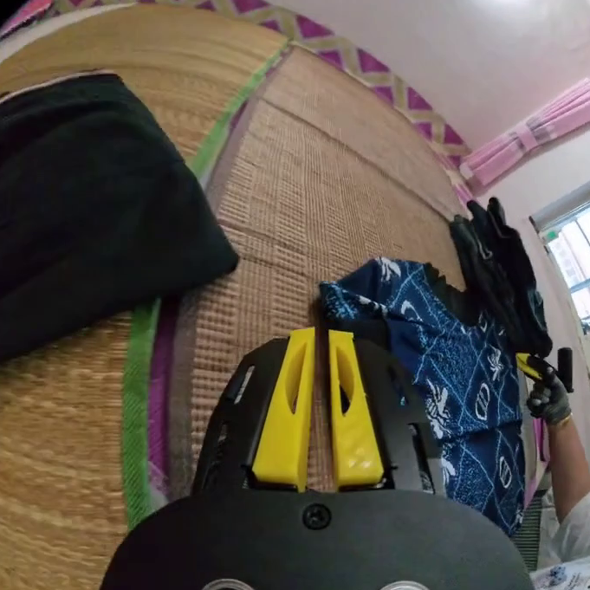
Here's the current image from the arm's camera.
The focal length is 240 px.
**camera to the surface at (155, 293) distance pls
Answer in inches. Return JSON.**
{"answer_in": 6.7}

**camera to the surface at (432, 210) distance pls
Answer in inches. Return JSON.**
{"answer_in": 27.6}

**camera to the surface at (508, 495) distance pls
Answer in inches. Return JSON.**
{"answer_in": 11.8}

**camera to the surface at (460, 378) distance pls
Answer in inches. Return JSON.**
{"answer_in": 14.3}

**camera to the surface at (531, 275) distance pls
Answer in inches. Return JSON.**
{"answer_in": 18.4}

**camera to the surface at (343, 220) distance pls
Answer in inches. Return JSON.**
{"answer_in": 15.3}

